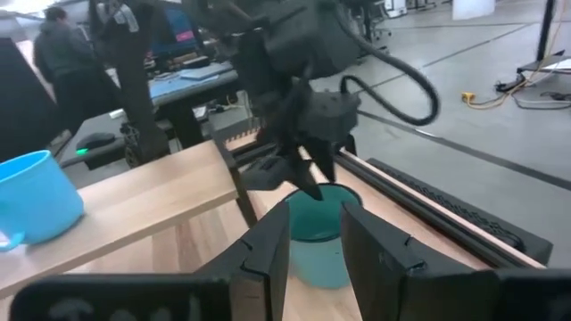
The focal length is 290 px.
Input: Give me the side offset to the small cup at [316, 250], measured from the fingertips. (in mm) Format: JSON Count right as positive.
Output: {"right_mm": 23}
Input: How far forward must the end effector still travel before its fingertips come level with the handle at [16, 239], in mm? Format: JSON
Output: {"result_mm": 171}
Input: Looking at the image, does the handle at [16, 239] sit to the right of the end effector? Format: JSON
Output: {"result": false}
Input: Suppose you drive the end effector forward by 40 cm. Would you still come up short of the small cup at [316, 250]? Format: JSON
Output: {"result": false}
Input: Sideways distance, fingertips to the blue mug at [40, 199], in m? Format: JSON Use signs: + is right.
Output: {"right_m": -0.291}
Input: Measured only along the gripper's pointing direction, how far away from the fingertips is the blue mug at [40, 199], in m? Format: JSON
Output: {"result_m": 0.193}
